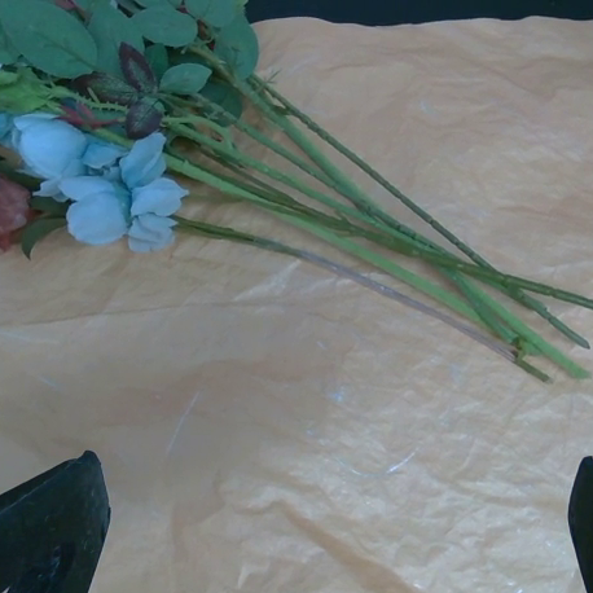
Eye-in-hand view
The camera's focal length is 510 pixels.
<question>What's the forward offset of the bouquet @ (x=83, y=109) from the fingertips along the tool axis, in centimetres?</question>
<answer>25.3 cm</answer>
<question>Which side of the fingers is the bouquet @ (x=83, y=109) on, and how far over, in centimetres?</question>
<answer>15.6 cm to the left</answer>
